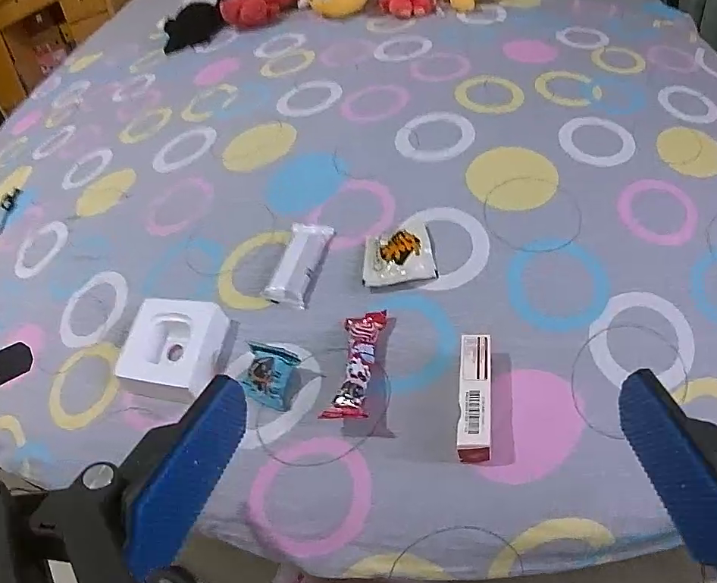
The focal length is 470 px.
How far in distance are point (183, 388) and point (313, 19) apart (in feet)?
2.865

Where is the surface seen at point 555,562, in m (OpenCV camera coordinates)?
(0.145, 0.222, 0.303)

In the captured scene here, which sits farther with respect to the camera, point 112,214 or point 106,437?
point 112,214

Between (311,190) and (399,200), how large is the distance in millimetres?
114

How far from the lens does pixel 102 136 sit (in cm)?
77.4

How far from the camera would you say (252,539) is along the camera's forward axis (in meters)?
0.347

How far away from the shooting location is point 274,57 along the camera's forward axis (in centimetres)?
82.7

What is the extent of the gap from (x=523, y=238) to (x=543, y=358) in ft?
0.465

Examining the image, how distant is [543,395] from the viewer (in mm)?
360

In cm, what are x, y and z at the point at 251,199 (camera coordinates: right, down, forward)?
(-13.8, -11.4, 57.3)

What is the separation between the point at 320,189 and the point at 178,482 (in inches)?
19.78

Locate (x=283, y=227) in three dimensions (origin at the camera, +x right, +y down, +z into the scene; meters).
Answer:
(-0.087, -0.073, 0.533)

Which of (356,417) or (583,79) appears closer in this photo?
(356,417)

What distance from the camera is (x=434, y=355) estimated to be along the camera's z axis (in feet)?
1.326

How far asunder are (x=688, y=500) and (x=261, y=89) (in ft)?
2.695

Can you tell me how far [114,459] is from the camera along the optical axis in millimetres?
391

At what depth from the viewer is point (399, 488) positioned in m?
0.340

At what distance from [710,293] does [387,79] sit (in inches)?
22.46

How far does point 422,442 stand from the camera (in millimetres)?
359

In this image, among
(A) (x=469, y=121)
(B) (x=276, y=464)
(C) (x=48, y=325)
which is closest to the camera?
(B) (x=276, y=464)

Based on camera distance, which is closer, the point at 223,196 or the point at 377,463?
the point at 377,463

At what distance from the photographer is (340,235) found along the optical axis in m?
0.510

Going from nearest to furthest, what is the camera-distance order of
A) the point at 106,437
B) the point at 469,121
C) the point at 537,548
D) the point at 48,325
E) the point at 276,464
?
the point at 537,548 < the point at 276,464 < the point at 106,437 < the point at 48,325 < the point at 469,121
